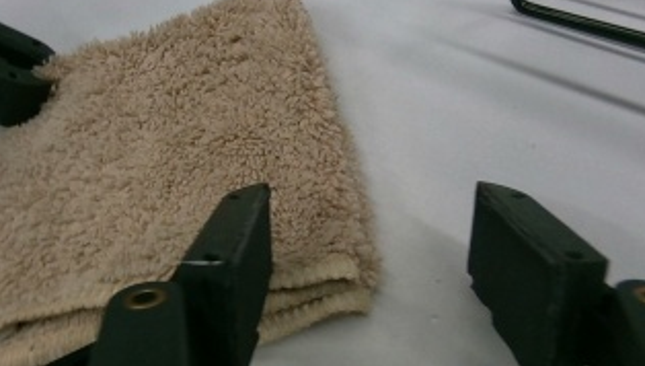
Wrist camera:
Depth to the surface at (545, 293), please. (Unit: millimeters) Number only. -> 68
What is the distance between the camera and the surface at (475, 7), in millimeters? Number only. -> 169
Could you check which is nearer to the camera, the surface at (543, 29) or the surface at (278, 216)? -> surface at (278, 216)
Is the surface at (545, 25) more in the foreground than the surface at (315, 284)? Return a boolean. -> false
Camera-to-surface at (325, 31) range, in millimeters? Number only. -> 180
